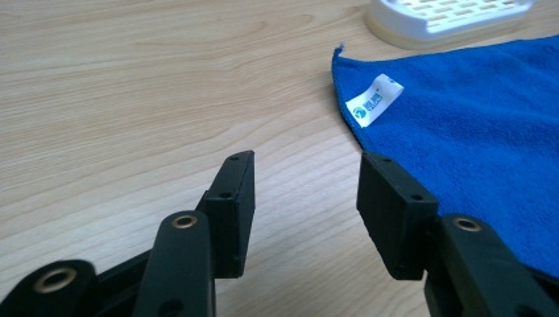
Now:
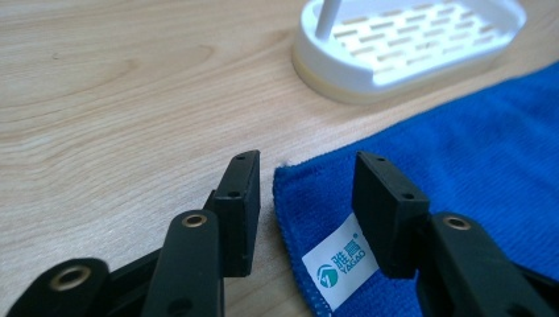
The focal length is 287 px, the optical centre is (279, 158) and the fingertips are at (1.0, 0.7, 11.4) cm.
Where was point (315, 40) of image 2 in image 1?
[385, 1]
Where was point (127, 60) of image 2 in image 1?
[260, 21]
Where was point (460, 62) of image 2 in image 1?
[490, 22]
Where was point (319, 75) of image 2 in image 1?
[388, 27]
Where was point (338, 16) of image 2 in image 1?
out of view
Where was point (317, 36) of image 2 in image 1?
out of view
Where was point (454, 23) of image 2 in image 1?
out of view
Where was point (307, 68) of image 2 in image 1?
[378, 23]
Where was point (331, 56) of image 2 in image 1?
[395, 10]
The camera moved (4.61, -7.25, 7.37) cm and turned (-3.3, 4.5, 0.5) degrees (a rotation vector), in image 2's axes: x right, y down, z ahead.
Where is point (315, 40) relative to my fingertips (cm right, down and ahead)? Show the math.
Same point in image 1: (385, 1)
Lens distortion: small
With the camera's turn undone = (385, 1) rotated by (3.3, -4.5, -0.5) degrees = (362, -18)
Disparity in y = -18 − 40 = -58 px
Pixels from centre = -18 − 158 = -176 px
Depth = (focal length × move down − pixels from centre × move ahead) / disparity = (287 × (-7.25) − (-176) × 7.37) / (-58) = (-2080.75 − (-1297.12)) / (-58) = -783.63 / (-58) = 13.5 cm
Right of the camera = (x − centre x) × depth / focal length = (315 − 279) × 13.5 / 287 = 1.7 cm
Down from the camera = (y − centre y) × depth / focal length = (40 − 158) × 13.5 / 287 = -5.6 cm
From the fingertips = (right, down, depth) − fingertips = (1.7, -5.6, 13.5) − (1.0, 0.7, 11.4) = (0.7, -6.3, 2.1) cm
Between the fingers? no
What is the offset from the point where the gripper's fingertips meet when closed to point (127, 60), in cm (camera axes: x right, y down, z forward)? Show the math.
Same point in image 1: (260, 21)
Lens distortion: small
With the camera's turn undone = (260, 21) rotated by (3.3, -4.5, -0.5) degrees = (235, -1)
Disparity in x = 235 − 127 = 108 px
Pixels from centre = 235 − 279 = -44 px
Depth = (focal length × move right − pixels from centre × move ahead) / disparity = (287 × 4.61 − (-44) × 7.37) / 108 = (1323.07 − (-324.28)) / 108 = 1647.35 / 108 = 15.3 cm
Right of the camera ≈ -8.3 cm
Down from the camera ≈ -5.3 cm
From the fingertips = (right, down, depth) − fingertips = (-8.3, -5.3, 15.3) − (1.0, 0.7, 11.4) = (-9.3, -6.0, 3.9) cm
Between the fingers? no
